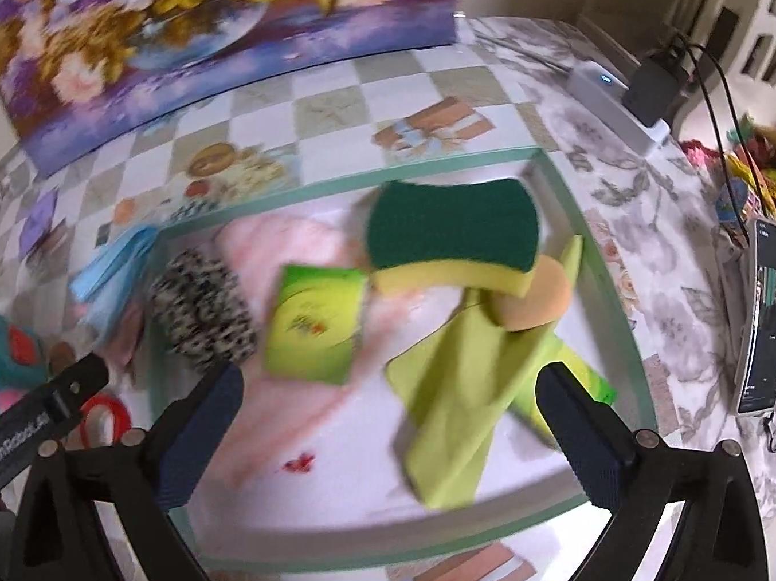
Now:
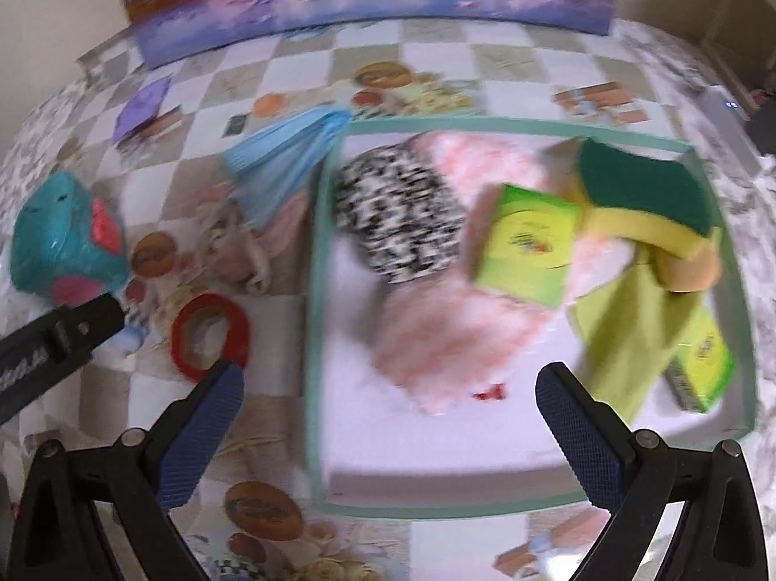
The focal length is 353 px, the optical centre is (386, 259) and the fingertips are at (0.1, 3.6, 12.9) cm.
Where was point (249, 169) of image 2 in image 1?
[89, 295]
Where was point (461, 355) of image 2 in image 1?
[257, 438]
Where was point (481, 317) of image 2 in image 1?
[272, 401]
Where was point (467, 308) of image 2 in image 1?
[259, 395]
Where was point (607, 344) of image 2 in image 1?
[429, 403]
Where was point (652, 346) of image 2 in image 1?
[474, 403]
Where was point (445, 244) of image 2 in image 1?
[242, 335]
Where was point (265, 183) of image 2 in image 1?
[104, 304]
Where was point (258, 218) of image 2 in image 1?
[104, 336]
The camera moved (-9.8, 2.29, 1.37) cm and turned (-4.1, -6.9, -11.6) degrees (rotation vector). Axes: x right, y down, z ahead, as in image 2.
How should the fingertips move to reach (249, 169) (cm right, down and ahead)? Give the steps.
In image 1: (89, 295)
Lens distortion: too large to triangulate
Depth ≈ 17.7 cm
Right of the camera ≈ -7.5 cm
Down from the camera ≈ -4.9 cm
Offset = (right, down, depth) - fingertips = (-7.5, -4.9, 17.7) - (0.1, 3.6, 12.9) = (-7.6, -8.5, 4.8) cm
Between the fingers? no
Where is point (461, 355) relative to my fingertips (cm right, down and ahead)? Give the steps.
In image 1: (257, 438)
Lens distortion: too large to triangulate
Depth ≈ 15.5 cm
Right of the camera ≈ 3.4 cm
Down from the camera ≈ 4.4 cm
Offset = (right, down, depth) - fingertips = (3.4, 4.4, 15.5) - (0.1, 3.6, 12.9) = (3.3, 0.8, 2.6) cm
Between the fingers? no
